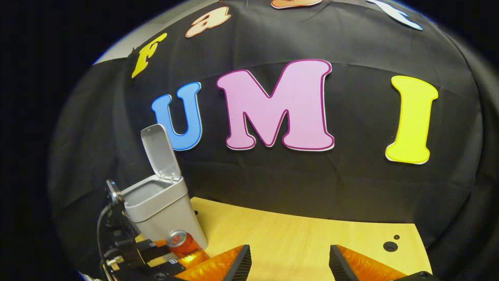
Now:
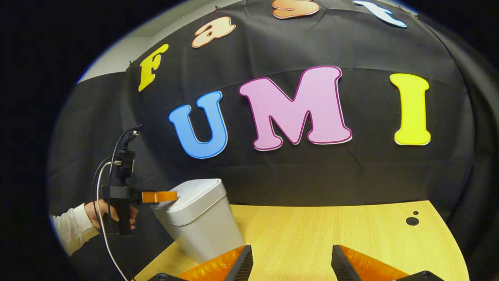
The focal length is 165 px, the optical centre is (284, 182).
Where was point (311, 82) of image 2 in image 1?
[293, 77]
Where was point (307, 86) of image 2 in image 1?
[288, 81]
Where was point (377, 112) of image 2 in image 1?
[370, 119]
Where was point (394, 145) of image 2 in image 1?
[384, 160]
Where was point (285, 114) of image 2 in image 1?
[260, 112]
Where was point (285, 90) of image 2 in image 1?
[263, 84]
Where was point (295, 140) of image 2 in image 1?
[269, 142]
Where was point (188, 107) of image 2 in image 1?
[169, 97]
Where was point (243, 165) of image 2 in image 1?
[215, 163]
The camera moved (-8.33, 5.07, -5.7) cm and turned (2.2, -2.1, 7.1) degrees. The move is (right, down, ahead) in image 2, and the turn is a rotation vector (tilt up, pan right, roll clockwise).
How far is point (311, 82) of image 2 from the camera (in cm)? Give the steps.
Same point in image 1: (293, 77)
Lens distortion: too large to triangulate
Depth by eye ≈ 43.0 cm
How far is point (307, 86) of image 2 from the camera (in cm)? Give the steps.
Same point in image 1: (288, 81)
Lens distortion: too large to triangulate
Depth by eye ≈ 43.9 cm
